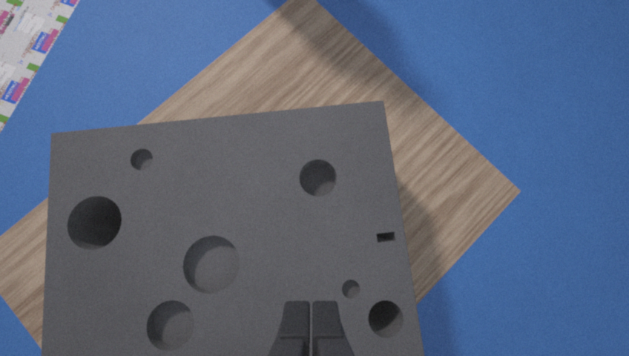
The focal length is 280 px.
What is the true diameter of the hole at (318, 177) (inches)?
0.8 inches.
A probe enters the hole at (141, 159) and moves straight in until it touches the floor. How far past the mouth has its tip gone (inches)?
0.2 inches.
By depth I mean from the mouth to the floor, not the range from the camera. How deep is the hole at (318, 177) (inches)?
0.5 inches.
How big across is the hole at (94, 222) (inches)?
1.1 inches.
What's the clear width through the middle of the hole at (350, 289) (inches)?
0.4 inches.
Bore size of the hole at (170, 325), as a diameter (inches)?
1.0 inches.
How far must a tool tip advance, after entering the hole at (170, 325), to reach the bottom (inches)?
0.3 inches.
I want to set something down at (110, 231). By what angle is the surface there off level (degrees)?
90°.
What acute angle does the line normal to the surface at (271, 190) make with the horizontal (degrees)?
90°.
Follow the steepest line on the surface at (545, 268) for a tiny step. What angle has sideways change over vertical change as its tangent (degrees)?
90°.
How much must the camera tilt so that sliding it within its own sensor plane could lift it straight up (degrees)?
80°.
